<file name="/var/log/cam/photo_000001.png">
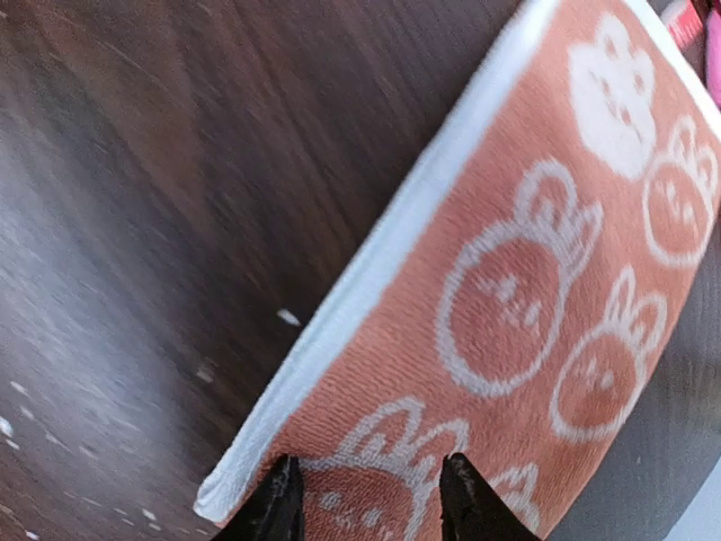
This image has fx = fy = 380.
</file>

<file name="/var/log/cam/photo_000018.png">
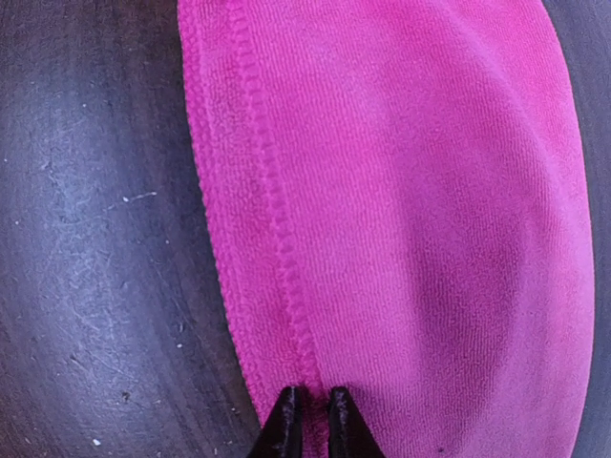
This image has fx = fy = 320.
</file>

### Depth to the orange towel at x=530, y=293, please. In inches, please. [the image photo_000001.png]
About 4.1 inches.

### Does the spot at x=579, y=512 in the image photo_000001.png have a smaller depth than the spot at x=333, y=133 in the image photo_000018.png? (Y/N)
N.

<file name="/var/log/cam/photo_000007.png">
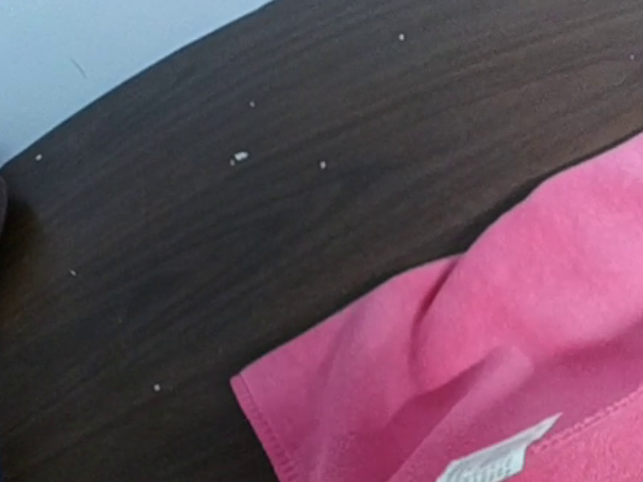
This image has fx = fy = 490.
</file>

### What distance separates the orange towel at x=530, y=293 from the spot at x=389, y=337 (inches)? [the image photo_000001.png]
About 1.8 inches.

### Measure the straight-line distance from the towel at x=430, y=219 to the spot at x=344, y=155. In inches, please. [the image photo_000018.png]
About 1.4 inches.

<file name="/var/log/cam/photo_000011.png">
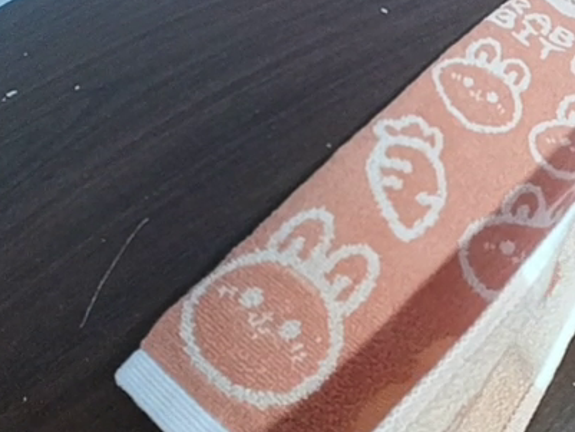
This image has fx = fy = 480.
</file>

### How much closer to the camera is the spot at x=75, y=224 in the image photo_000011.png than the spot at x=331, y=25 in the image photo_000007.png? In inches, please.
5.4 inches.

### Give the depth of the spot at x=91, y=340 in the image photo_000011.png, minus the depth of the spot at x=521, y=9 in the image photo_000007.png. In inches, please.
-5.1 inches.

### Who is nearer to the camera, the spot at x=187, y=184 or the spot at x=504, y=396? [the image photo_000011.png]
The spot at x=504, y=396.

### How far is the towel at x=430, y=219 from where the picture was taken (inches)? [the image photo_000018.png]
About 3.9 inches.

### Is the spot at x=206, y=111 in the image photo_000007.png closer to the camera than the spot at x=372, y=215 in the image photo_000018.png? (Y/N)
N.

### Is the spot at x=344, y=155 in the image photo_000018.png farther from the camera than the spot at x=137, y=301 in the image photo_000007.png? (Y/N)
N.

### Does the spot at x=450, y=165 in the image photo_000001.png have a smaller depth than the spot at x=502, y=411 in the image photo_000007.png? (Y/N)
Y.

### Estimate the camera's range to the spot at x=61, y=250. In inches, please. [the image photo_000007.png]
About 11.6 inches.

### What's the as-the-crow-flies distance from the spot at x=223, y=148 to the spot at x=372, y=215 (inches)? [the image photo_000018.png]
About 1.9 inches.

